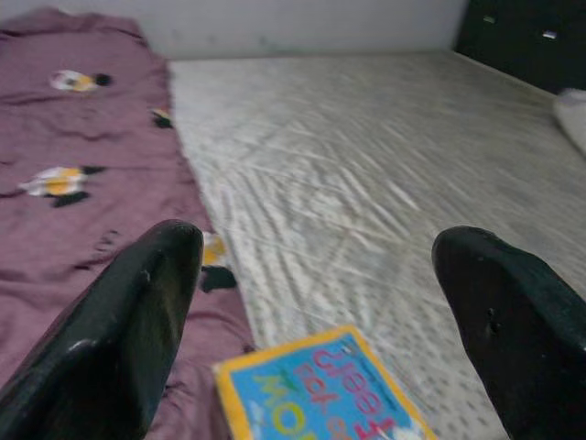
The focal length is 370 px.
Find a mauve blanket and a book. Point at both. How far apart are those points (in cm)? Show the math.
Mauve blanket: pixel (92, 173), depth: about 64.6 cm
Book: pixel (320, 387), depth: about 38.2 cm
Offset in the image plane: about 45.5 cm
Depth offset = 64.6 - 38.2 = 26.4 cm
Distance = sqrt(offset in the image plane^2 + depth offset^2) = sqrt(45.5^2 + 26.4^2) = 52.6 cm
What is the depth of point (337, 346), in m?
0.428
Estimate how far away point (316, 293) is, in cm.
49.9
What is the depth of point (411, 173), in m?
0.761
